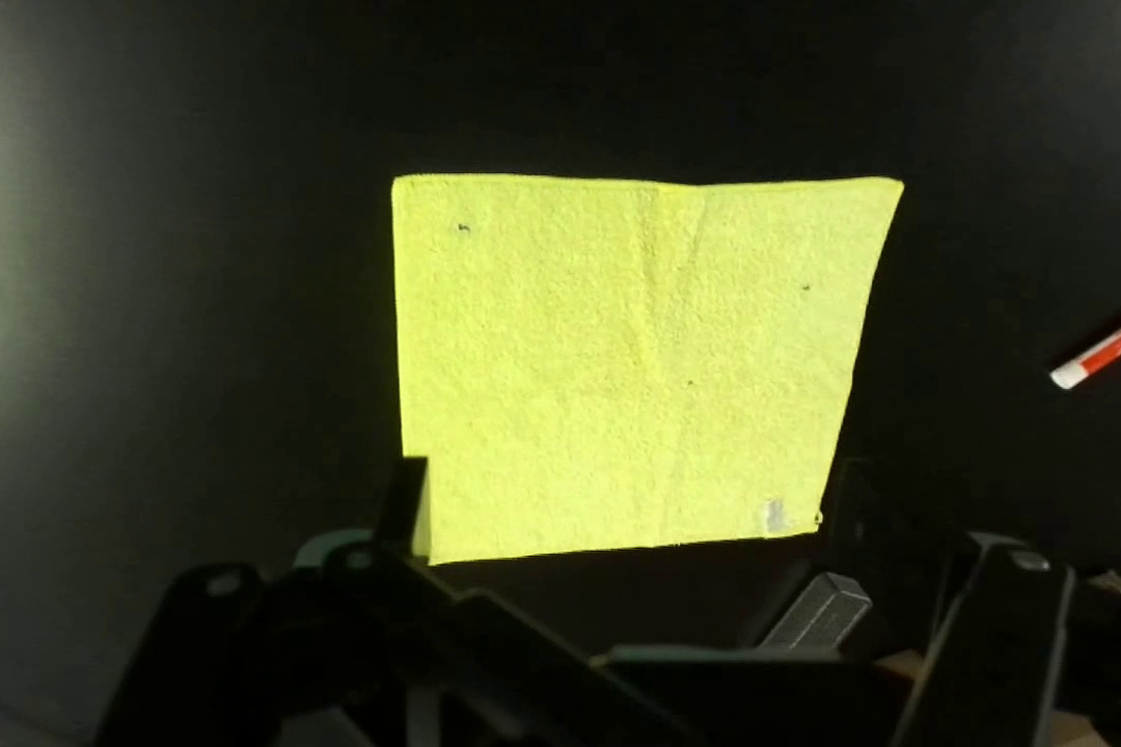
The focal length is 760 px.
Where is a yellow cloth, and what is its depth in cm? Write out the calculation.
Pixel: (629, 312)
Edge pixels: (400, 368), (851, 368)
Apparent size = 851 − 400 = 451 px
Actual size ≈ 36.2 cm
Distance from the camera = focal length × actual size / apparent size = 760 × 36.2 / 451 = 61.0 cm
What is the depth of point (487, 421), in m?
0.585
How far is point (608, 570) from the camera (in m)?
0.679
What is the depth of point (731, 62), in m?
0.485
